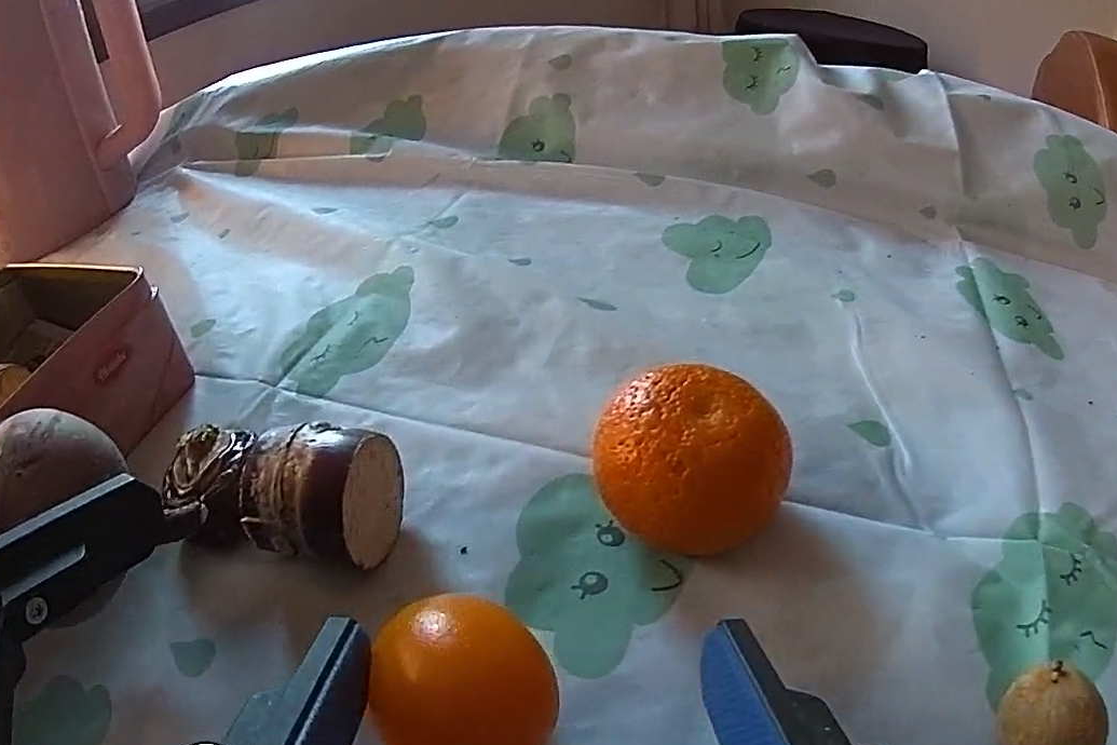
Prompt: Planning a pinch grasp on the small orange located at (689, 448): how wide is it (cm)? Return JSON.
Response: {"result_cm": 4.5}

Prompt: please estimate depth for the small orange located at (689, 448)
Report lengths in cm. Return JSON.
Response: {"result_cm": 13.6}

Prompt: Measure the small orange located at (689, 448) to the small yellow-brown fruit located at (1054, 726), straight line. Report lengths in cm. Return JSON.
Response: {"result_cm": 9.9}

